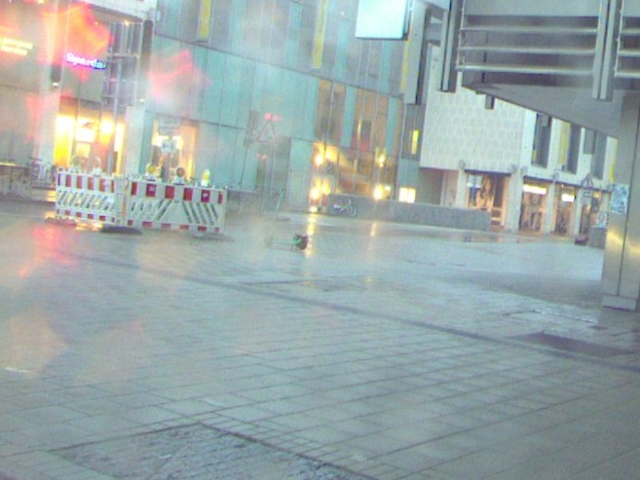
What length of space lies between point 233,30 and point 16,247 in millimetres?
51604

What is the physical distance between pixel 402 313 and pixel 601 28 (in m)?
4.56

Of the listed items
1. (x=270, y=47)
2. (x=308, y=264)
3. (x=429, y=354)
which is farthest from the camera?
(x=270, y=47)

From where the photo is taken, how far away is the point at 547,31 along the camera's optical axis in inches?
509

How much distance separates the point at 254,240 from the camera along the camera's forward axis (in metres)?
23.2

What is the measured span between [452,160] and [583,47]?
6455 cm

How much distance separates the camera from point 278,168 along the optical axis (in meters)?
26.1

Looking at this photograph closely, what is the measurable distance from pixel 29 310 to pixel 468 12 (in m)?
7.41

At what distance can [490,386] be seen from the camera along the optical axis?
291 inches

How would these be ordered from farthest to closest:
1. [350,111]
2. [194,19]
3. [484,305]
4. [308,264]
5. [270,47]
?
[350,111] > [270,47] > [194,19] > [308,264] > [484,305]

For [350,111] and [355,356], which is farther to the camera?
[350,111]

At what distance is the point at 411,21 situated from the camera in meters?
16.5

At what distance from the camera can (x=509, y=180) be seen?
78.3 m

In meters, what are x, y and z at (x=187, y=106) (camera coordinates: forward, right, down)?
(22.61, -2.86, -2.89)

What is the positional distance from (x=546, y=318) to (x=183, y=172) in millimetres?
10601

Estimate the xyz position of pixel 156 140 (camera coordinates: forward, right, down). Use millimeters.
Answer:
(22856, -3547, -2161)

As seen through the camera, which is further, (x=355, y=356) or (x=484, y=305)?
(x=484, y=305)

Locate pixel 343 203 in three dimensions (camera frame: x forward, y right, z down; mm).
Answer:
(62168, 1674, -2284)

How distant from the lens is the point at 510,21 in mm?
14448

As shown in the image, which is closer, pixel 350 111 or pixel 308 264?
pixel 308 264

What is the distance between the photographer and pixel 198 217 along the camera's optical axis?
21.1 meters

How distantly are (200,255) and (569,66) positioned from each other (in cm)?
994

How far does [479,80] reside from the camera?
1480 centimetres
